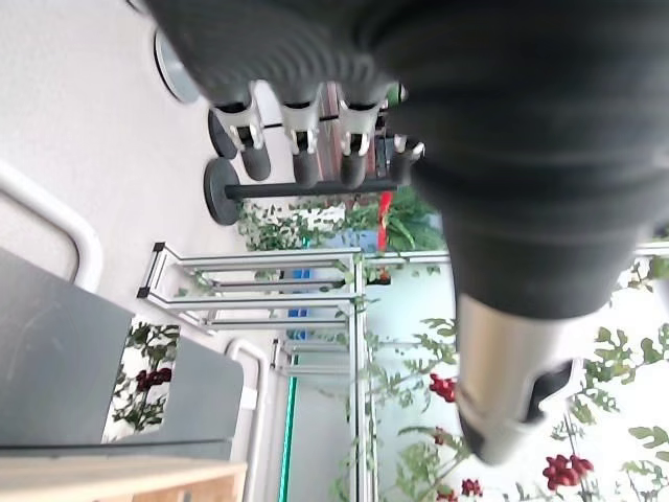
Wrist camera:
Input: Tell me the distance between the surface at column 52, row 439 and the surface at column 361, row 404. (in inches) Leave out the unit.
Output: 23.9
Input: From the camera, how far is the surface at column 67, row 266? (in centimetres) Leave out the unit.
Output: 79.6
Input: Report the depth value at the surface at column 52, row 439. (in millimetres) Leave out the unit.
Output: 264
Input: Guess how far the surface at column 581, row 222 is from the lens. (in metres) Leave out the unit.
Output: 0.061
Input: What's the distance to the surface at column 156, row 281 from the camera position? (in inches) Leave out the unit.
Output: 42.6
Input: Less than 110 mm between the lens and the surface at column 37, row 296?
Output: nope
